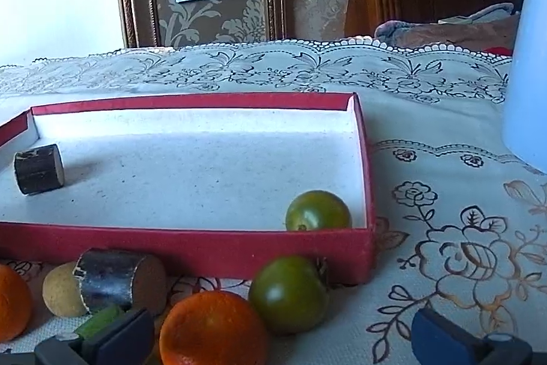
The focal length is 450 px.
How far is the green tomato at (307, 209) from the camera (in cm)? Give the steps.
Real size ≈ 3.2 cm
Edge pixels: (286, 211), (348, 208)
Size in pixels = √((348 − 286)² + (211 − 208)²) = 62 px
Depth = focal length × real size ÷ size in pixels = 450 × 3.2 ÷ 62 = 23.2 cm
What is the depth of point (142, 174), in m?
0.325
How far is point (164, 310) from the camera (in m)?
0.209
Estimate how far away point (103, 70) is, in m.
0.613
